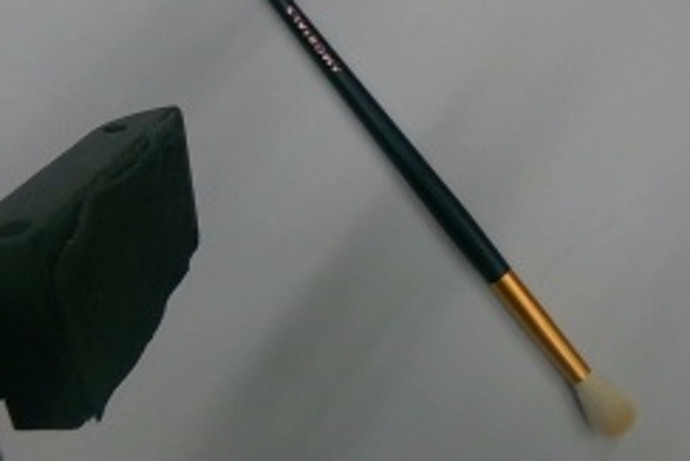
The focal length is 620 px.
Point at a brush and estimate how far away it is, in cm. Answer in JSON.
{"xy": [609, 411], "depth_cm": 17.1}
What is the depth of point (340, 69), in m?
0.175
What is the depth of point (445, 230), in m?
0.173
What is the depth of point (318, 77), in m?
0.175
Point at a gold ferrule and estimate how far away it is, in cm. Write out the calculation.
Pixel: (510, 287)
Edge pixels: (500, 277), (582, 379)
Span in pixels = sqrt((582 - 500)^2 + (379 - 277)^2) = 131 px
True span: about 3.6 cm
Depth = focal length * true span / span in pixels = 620 * 3.6 / 131 = 17.0 cm
